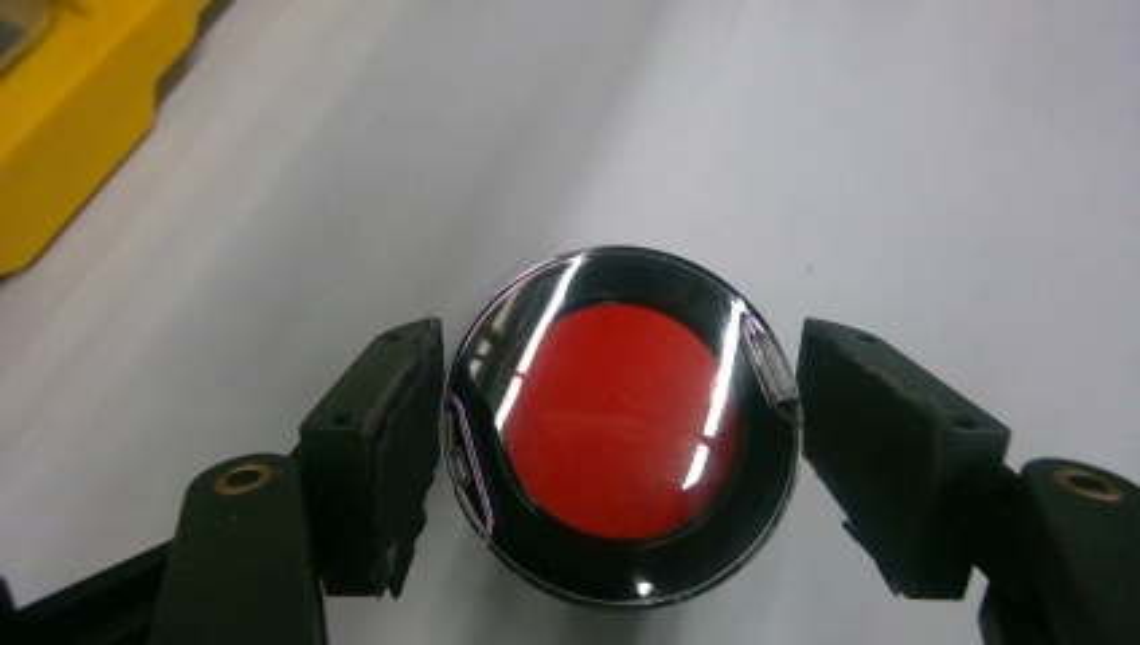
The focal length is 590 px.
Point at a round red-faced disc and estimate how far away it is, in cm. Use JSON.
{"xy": [619, 450], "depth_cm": 8.2}
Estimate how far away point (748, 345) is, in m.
0.09
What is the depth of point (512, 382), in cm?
8.5
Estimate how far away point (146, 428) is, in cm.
13.4
